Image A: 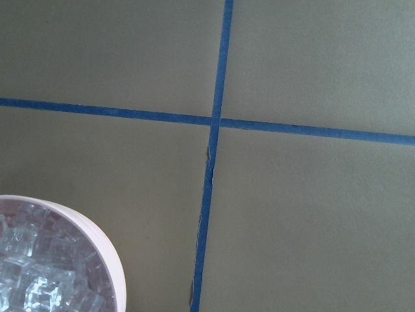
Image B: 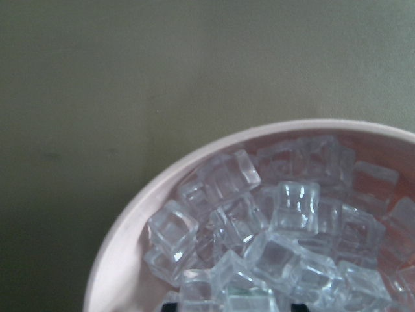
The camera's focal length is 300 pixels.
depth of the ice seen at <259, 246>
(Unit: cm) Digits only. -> 15.8
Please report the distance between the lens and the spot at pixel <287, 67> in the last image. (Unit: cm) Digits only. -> 20.4
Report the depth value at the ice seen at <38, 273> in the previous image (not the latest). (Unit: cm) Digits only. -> 28.5
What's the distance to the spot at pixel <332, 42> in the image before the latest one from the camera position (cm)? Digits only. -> 33.9
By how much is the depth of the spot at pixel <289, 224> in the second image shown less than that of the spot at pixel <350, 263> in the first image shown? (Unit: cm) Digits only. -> 16.8
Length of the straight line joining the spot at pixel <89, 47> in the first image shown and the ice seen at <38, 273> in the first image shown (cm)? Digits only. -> 25.4
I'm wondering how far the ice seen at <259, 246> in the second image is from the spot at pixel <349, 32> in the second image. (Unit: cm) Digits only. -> 15.0
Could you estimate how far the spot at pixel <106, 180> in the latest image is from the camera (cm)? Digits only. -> 22.8
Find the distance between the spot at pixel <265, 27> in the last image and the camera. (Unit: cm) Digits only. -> 20.1
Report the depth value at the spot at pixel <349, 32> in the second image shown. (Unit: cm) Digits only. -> 19.7
